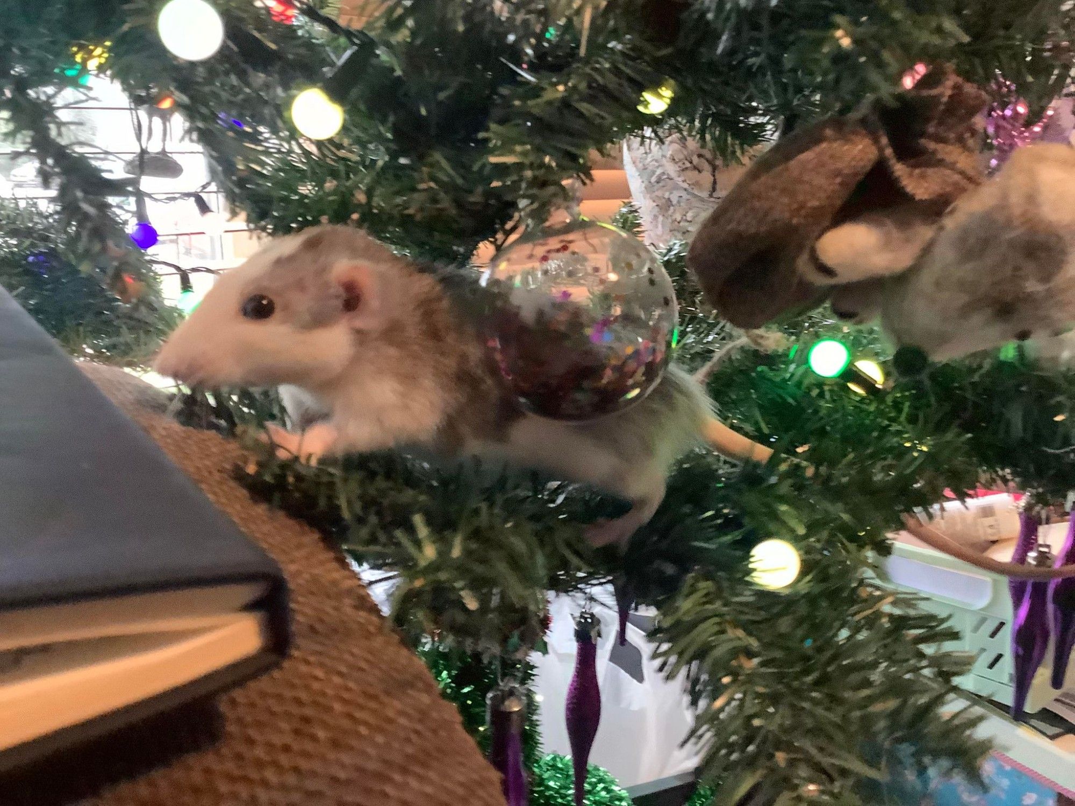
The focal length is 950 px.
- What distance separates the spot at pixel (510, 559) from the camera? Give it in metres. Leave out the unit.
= 0.153
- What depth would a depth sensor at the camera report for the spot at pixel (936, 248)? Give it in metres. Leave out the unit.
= 0.154
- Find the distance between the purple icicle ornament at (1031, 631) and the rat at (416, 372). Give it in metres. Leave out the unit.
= 0.243
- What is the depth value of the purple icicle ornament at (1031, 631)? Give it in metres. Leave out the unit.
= 0.319
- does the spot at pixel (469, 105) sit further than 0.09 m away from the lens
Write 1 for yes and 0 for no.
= 1
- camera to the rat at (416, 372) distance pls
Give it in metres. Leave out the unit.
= 0.196
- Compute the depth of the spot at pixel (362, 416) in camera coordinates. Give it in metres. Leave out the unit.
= 0.188
